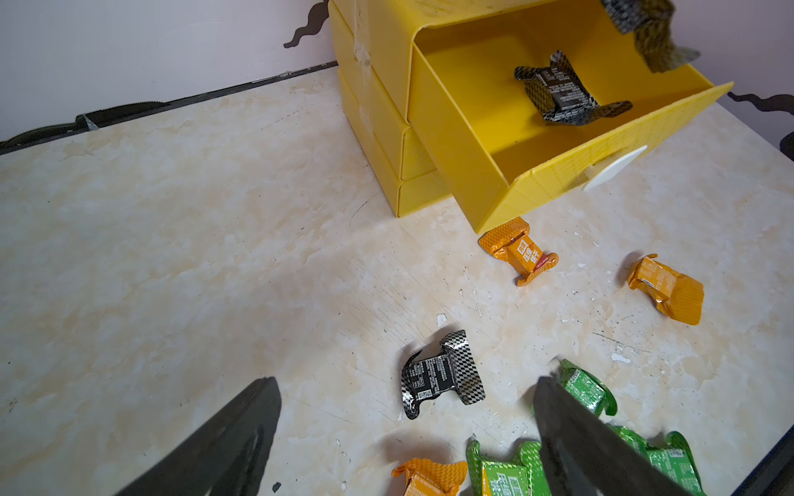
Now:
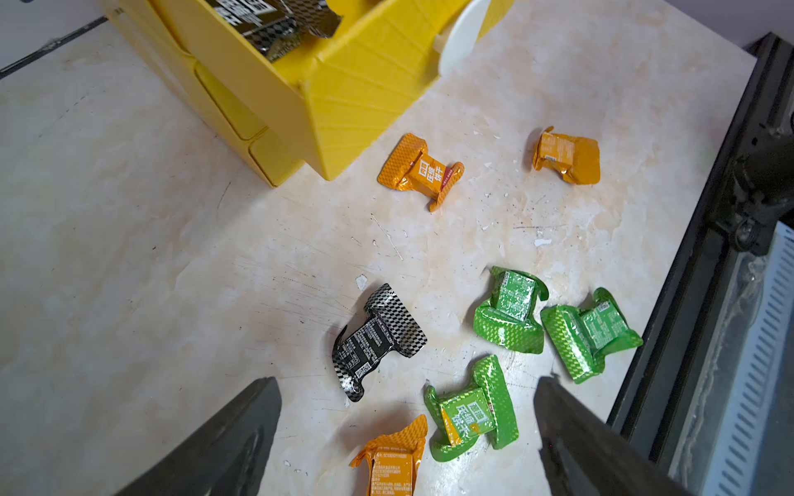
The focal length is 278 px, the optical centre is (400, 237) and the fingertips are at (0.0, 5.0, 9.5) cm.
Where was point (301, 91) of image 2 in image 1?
[511, 183]
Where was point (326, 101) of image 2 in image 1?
[514, 192]
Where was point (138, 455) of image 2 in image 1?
[241, 375]
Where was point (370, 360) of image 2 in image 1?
[433, 389]
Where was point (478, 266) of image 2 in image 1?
[549, 353]
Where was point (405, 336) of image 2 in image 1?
[466, 384]
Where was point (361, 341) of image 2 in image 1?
[430, 369]
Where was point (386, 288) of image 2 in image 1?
[462, 334]
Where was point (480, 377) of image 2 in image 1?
[526, 458]
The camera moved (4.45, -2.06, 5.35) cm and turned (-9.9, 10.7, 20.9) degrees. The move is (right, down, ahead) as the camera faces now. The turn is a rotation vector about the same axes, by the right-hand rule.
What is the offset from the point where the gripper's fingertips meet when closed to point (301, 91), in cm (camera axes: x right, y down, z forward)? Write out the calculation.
Match in image 1: (511, 183)
Lens distortion: small
With the camera's turn undone = (511, 183) rotated by (9.9, -10.7, -20.9) degrees = (425, 108)
Shift in x = 425 − 301 = 124 px
Pixels from centre = 425 − 400 = 25 px
Depth = (focal length × move right − pixels from centre × move ahead) ÷ shift = (278 × 4.45 − 25 × 5.35) ÷ 124 = (1237.1 − 133.75) ÷ 124 = 1103.35 ÷ 124 = 8.9 cm
Right of the camera ≈ -3.2 cm
Down from the camera ≈ -4.4 cm
From the fingertips = (right, down, depth) − fingertips = (-3.2, -4.4, 8.9) − (0.0, 5.0, 9.5) = (-3.2, -9.4, -0.6) cm
Between the fingers? no
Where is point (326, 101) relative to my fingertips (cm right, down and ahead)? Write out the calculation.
Match in image 1: (514, 192)
Lens distortion: small
With the camera's turn undone = (514, 192) rotated by (9.9, -10.7, -20.9) degrees = (431, 116)
Shift in x = 431 − 326 = 105 px
Pixels from centre = 431 − 400 = 31 px
Depth = (focal length × move right − pixels from centre × move ahead) ÷ shift = (278 × 4.45 − 31 × 5.35) ÷ 105 = (1237.1 − 165.85) ÷ 105 = 1071.25 ÷ 105 = 10.2 cm
Right of the camera ≈ -2.7 cm
Down from the camera ≈ -4.7 cm
From the fingertips = (right, down, depth) − fingertips = (-2.7, -4.7, 10.2) − (0.0, 5.0, 9.5) = (-2.7, -9.7, 0.7) cm
Between the fingers? no
